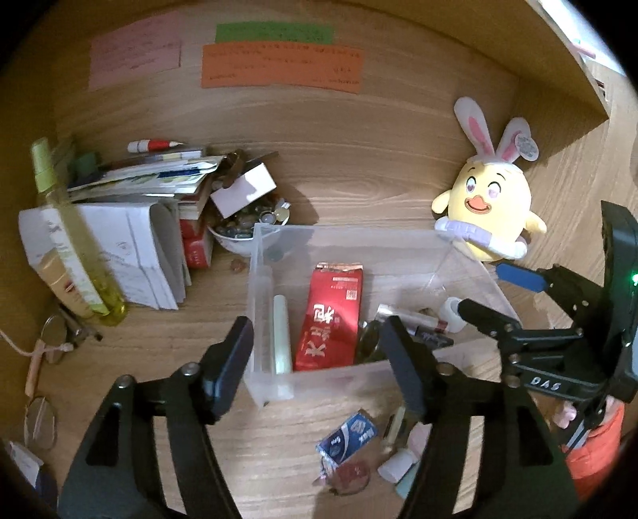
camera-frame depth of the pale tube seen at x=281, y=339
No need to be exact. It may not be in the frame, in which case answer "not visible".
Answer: around 22 cm
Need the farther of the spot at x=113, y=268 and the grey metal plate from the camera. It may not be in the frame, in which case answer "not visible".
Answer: not visible
